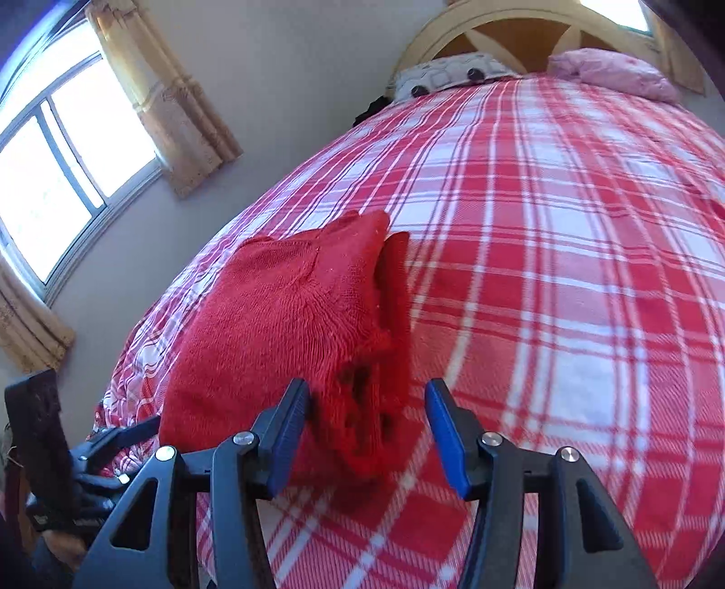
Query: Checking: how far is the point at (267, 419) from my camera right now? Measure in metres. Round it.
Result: 0.09 meters
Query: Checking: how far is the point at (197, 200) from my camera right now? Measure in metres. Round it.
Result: 1.17 meters
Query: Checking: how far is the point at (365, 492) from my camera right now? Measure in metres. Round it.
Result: 0.13 meters
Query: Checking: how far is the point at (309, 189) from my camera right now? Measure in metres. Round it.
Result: 0.49 meters
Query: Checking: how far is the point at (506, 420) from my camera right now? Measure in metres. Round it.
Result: 0.12 meters
